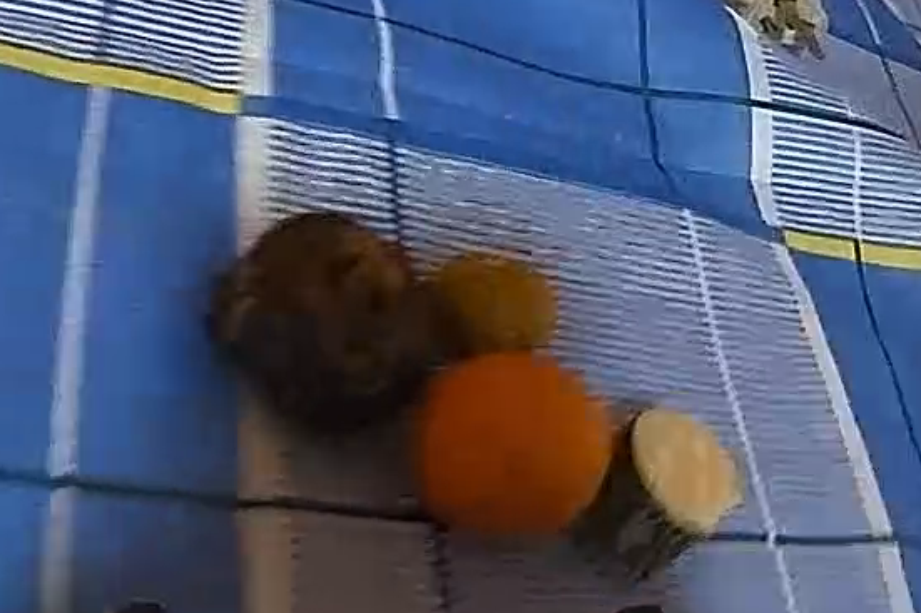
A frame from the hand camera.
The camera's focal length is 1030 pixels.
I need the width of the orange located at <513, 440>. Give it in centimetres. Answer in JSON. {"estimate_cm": 3.9}
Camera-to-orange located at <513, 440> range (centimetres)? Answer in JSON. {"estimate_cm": 19.3}
